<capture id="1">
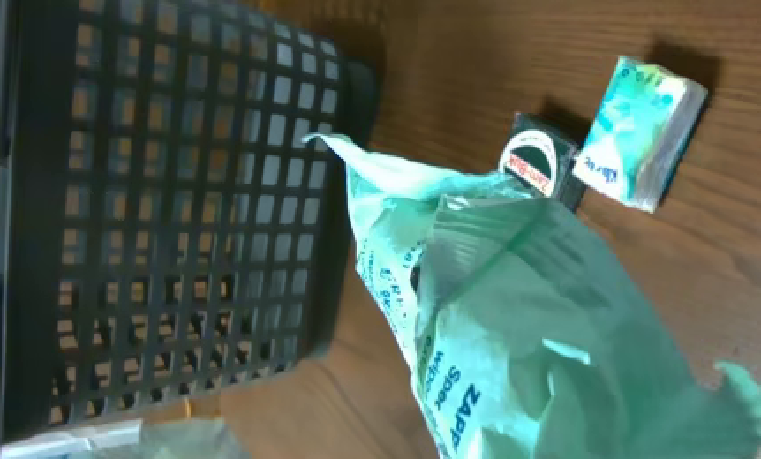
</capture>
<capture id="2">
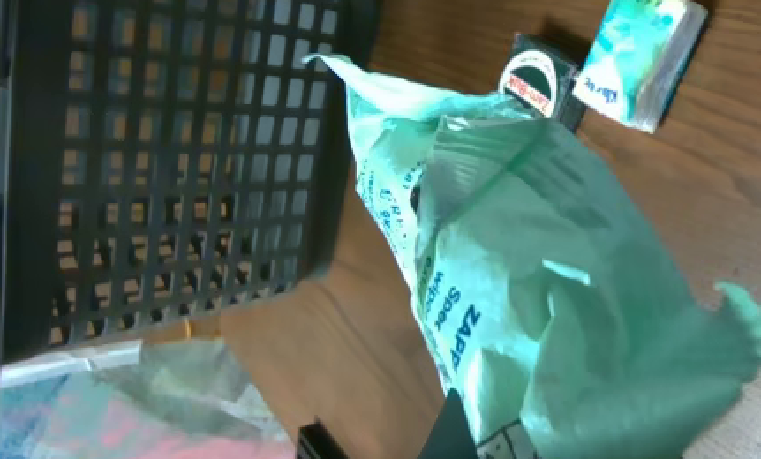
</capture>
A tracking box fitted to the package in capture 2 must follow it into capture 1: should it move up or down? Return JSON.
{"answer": "down"}
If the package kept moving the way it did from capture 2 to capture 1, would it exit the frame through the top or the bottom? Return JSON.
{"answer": "the bottom"}
